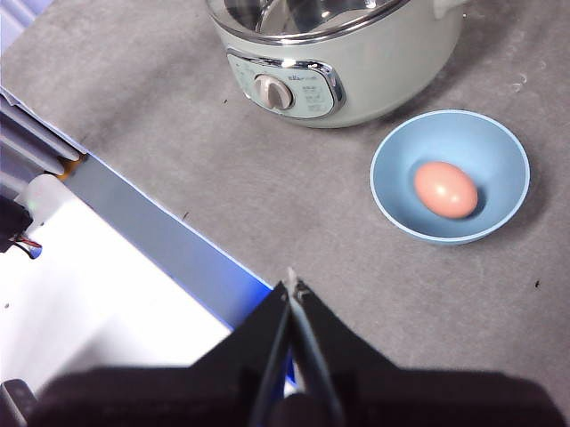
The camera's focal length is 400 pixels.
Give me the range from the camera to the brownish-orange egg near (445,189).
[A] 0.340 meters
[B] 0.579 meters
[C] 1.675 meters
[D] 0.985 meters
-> A
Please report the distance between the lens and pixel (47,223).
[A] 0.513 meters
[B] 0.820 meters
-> A
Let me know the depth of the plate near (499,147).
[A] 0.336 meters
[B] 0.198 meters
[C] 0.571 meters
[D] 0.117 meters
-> A
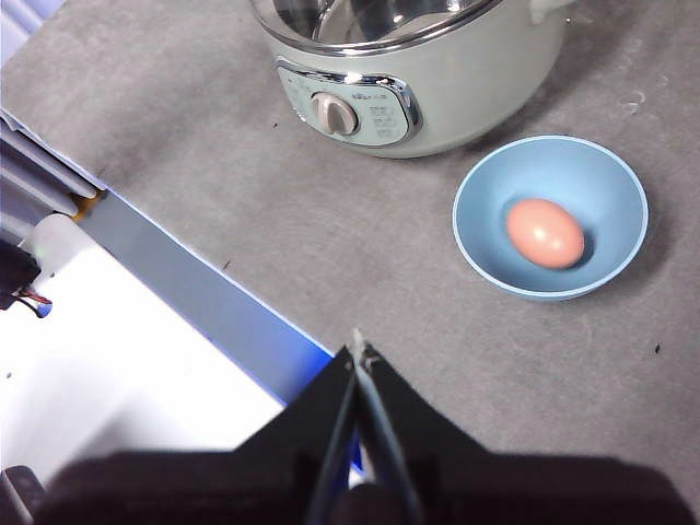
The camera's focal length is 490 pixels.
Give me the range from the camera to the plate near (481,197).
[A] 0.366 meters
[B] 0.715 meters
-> A
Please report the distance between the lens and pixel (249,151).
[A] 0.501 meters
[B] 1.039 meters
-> A
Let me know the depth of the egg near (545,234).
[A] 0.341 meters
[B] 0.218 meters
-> A
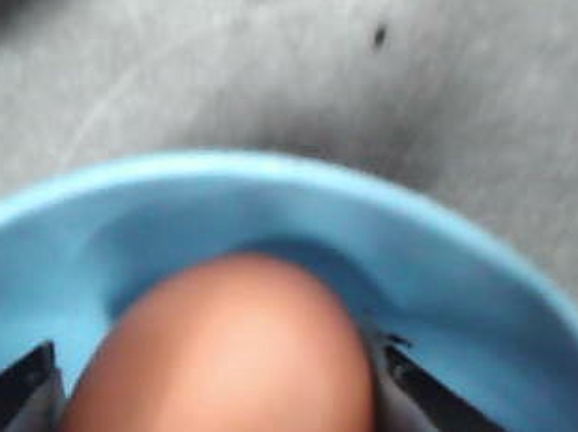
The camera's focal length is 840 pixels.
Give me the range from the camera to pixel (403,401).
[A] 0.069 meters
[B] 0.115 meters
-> B
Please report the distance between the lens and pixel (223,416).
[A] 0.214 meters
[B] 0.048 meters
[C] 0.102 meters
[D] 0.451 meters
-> C
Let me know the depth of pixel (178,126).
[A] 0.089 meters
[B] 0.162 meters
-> B
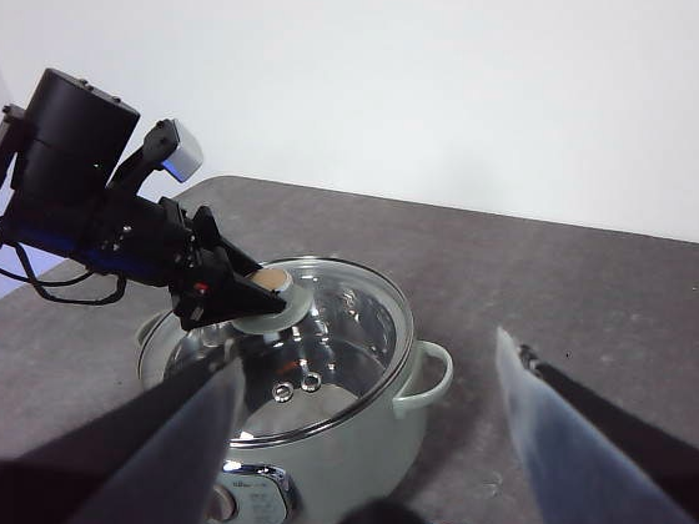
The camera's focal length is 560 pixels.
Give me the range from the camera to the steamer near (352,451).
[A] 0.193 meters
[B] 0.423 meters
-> B
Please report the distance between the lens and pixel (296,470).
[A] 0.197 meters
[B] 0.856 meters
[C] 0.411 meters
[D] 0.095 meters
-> C
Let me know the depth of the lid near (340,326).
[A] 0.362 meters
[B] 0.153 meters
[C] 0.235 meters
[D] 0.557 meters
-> D
